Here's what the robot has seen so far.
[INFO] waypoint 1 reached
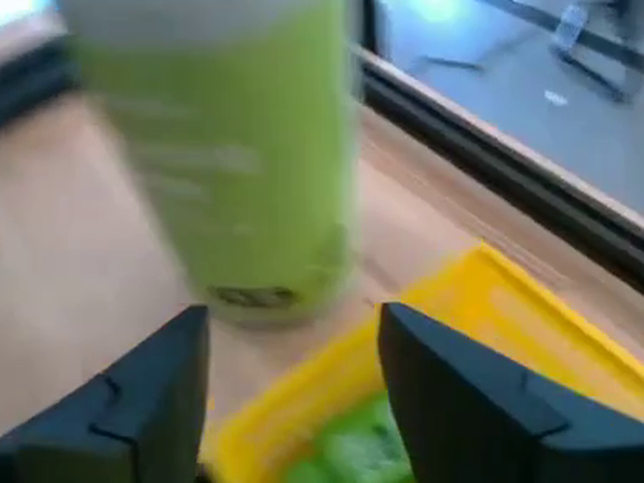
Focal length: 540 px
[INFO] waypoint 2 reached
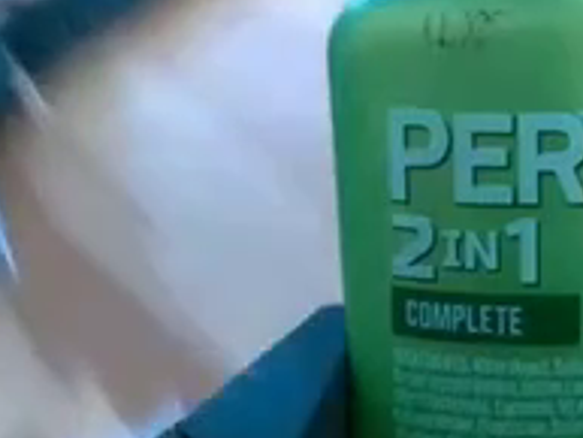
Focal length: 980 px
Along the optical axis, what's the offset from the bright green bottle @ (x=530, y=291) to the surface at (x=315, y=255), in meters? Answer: 0.306
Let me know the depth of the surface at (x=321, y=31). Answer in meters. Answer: 0.486
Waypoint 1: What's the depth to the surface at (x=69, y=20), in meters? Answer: 0.151
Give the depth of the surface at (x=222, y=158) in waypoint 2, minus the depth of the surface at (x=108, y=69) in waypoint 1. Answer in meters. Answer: 0.287
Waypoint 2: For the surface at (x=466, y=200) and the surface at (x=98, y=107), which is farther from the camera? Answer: surface at (x=98, y=107)
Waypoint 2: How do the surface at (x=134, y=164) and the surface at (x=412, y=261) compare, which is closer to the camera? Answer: surface at (x=412, y=261)
